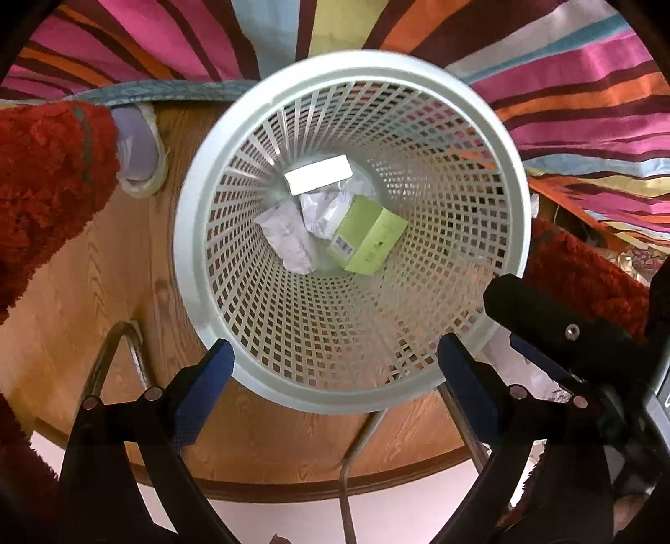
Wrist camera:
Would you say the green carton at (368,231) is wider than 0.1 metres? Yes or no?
No
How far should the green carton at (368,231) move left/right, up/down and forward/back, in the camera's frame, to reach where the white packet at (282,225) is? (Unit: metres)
Left: 0.091 metres; up: 0.002 metres; back: 0.023 metres
